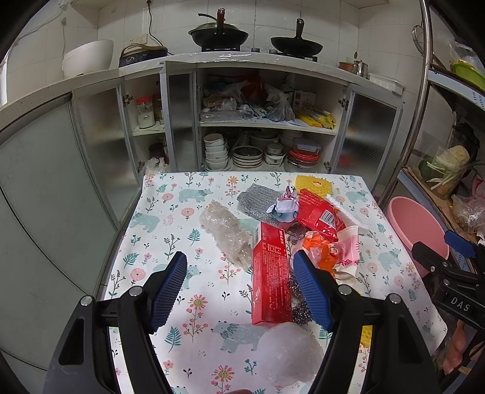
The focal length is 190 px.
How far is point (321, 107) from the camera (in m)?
1.044
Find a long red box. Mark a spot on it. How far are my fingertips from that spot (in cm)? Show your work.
Where the fingertips would meet: at (240, 254), depth: about 13.1 cm
Long red box: at (271, 282), depth: about 19.0 cm
Ahead = object depth - fingertip depth = 19.0 - 13.1 = 5.9 cm
Right of the fingertips: about 3.3 cm
Down from the fingertips: about 4.8 cm
Distance = sqrt(ahead^2 + right^2 + down^2) = sqrt(5.9^2 + 3.3^2 + 4.8^2) = 8.3 cm
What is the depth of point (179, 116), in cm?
55.6
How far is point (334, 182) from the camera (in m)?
0.395
